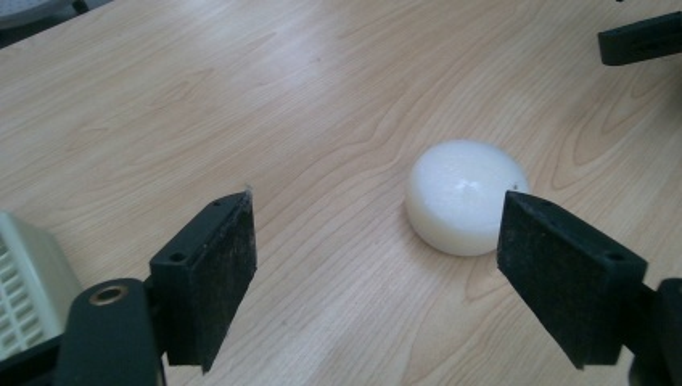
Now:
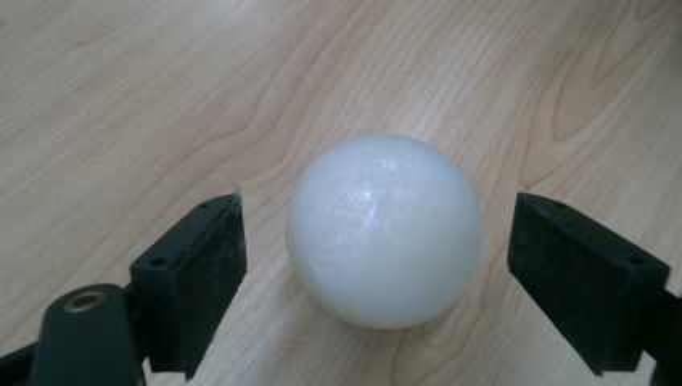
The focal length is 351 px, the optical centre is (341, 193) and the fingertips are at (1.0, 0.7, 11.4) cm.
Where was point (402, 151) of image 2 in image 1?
[482, 150]
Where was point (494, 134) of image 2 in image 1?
[533, 157]
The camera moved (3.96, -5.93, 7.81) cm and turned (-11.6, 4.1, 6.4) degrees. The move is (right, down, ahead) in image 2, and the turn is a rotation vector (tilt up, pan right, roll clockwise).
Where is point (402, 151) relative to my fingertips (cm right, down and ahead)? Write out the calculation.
In image 1: (482, 150)
Lens distortion: small
Corrected for the turn = (482, 150) rotated by (11.6, -4.1, -6.4) degrees = (450, 62)
Shift in y = 62 - 151 = -89 px
Pixels from centre = 62 - 193 = -131 px
Depth = (focal length × move down - pixels from centre × move ahead) / shift = (351 × (-5.93) - (-131) × 7.81) / (-89) = (-2081.43 - (-1023.11)) / (-89) = -1058.32 / (-89) = 11.9 cm
Right of the camera = (x - centre x) × depth / focal length = (402 - 341) × 11.9 / 351 = 2.1 cm
Down from the camera = (y - centre y) × depth / focal length = (151 - 193) × 11.9 / 351 = -1.4 cm
From the fingertips = (right, down, depth) - fingertips = (2.1, -1.4, 11.9) - (1.0, 0.7, 11.4) = (1.1, -2.1, 0.5) cm
Between the fingers? no
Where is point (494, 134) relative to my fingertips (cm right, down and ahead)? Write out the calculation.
In image 1: (533, 157)
Lens distortion: small
Corrected for the turn = (533, 157) rotated by (11.6, -4.1, -6.4) degrees = (501, 65)
Shift in y = 65 - 134 = -69 px
Pixels from centre = 65 - 193 = -128 px
Depth = (focal length × move down - pixels from centre × move ahead) / shift = (351 × (-5.93) - (-128) × 7.81) / (-69) = (-2081.43 - (-999.68)) / (-69) = -1081.75 / (-69) = 15.7 cm
Right of the camera = (x - centre x) × depth / focal length = (494 - 341) × 15.7 / 351 = 6.8 cm
Down from the camera = (y - centre y) × depth / focal length = (134 - 193) × 15.7 / 351 = -2.6 cm
From the fingertips = (right, down, depth) - fingertips = (6.8, -2.6, 15.7) - (1.0, 0.7, 11.4) = (5.8, -3.3, 4.3) cm
Between the fingers? no
